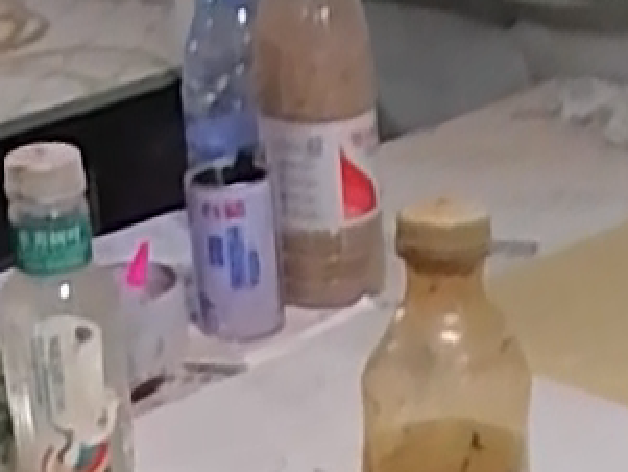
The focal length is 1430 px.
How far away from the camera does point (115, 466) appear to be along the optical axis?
2.524 feet

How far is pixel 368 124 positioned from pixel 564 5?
664mm

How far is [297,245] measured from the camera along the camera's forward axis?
1.06 m

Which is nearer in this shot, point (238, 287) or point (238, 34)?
point (238, 287)

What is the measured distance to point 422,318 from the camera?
1.996ft

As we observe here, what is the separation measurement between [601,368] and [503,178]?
46.8 centimetres

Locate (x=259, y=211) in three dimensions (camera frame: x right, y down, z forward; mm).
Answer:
(-38, -17, 1009)

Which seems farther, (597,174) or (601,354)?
(597,174)

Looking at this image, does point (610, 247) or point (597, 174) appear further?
point (597, 174)

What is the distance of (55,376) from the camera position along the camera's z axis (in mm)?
724

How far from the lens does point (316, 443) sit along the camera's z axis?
81.6cm

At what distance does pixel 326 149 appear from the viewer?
3.362ft

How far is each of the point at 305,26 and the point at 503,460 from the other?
1.691 ft

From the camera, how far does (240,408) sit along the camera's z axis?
0.88 metres

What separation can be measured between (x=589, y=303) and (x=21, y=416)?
1.402ft

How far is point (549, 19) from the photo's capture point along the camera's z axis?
162.9cm

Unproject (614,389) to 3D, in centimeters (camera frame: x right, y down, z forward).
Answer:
(18.4, 9.4, 88.8)

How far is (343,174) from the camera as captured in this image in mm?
1033

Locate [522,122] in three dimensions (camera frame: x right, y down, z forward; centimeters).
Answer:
(21.6, -11.8, 149.9)

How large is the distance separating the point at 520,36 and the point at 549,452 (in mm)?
952

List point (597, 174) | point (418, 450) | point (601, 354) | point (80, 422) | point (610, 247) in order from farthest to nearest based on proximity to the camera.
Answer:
point (597, 174) > point (610, 247) > point (601, 354) > point (80, 422) > point (418, 450)

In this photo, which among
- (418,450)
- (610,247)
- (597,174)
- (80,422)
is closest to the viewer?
(418,450)

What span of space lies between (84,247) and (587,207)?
65.1 centimetres
